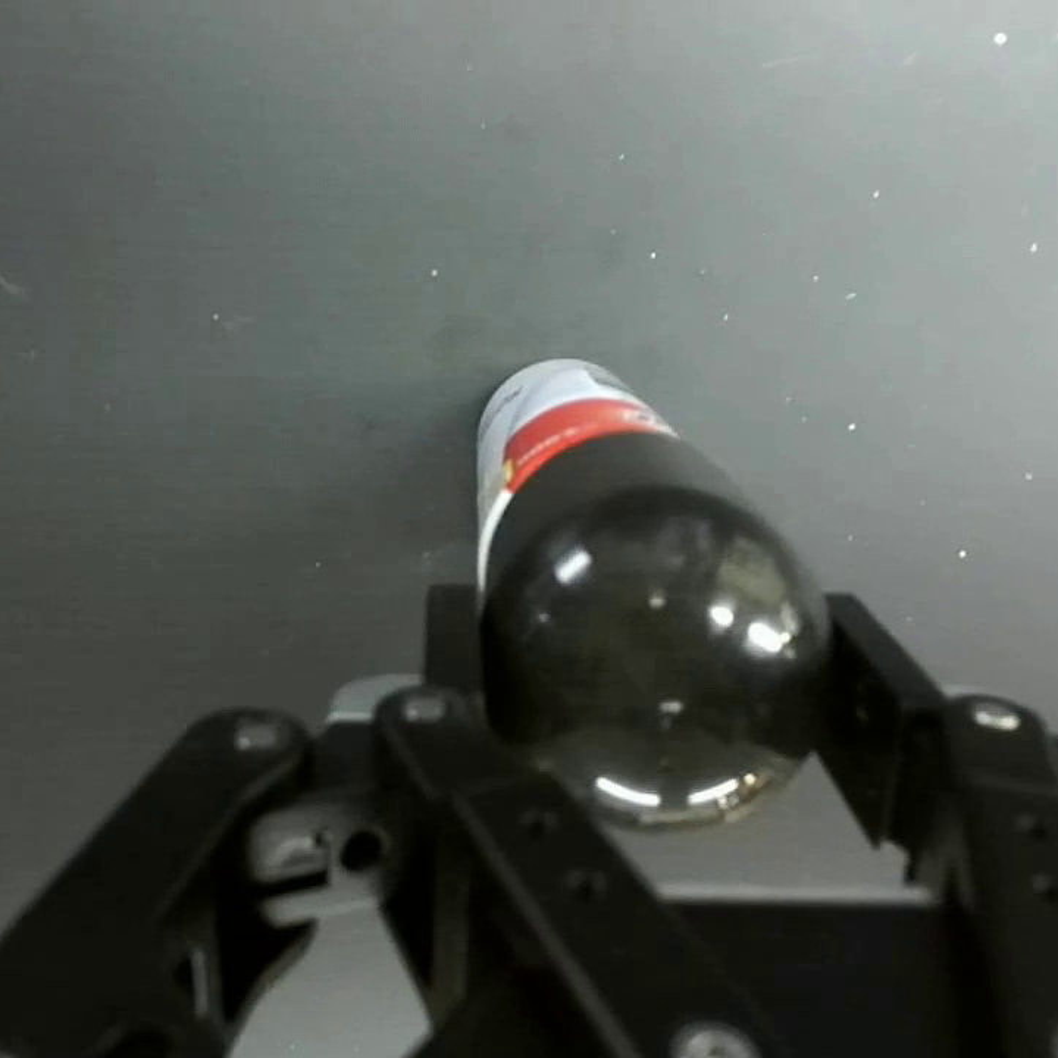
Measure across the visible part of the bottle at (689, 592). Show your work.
Actual size ≈ 4.9 cm
Edges: (481, 592), (820, 592)
Size in the image = 820 − 481 = 339 px
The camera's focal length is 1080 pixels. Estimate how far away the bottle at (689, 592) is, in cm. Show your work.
Distance from the camera = focal length × actual size / size in the image = 1080 × 4.9 / 339 = 15.6 cm
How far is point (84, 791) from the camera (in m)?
0.375
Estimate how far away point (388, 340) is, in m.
0.331
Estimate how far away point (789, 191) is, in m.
0.317
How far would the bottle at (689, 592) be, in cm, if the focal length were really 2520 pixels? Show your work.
Distance from the camera = focal length × actual size / size in the image = 2520 × 4.9 / 339 = 36.4 cm
